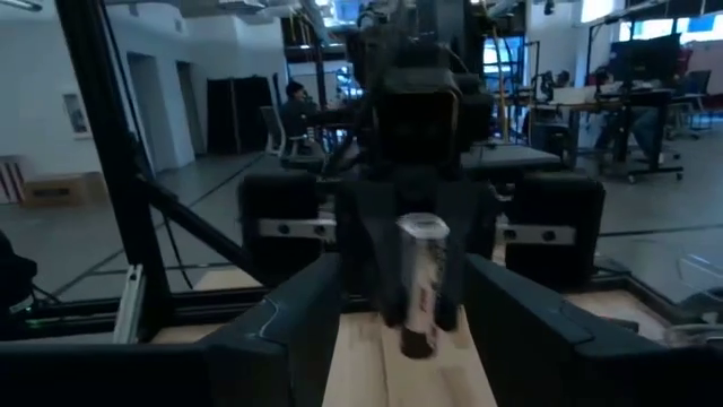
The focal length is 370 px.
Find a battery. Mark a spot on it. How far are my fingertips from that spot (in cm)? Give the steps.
Where the fingertips would meet: pixel (400, 268), depth ~ 10.9 cm
Battery: pixel (425, 231), depth ~ 11.2 cm
Ahead = object depth - fingertip depth = 11.2 - 10.9 = 0.3 cm
Right of the fingertips ~ 0.8 cm
Down from the fingertips ~ -1.1 cm
Straight-line distance = sqrt(ahead**2 + right**2 + down**2) = sqrt(0.3**2 + 0.8**2 + (-1.1)**2) = 1.4 cm
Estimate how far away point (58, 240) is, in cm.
355.7
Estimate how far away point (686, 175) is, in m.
3.80
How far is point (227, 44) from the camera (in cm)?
518.4
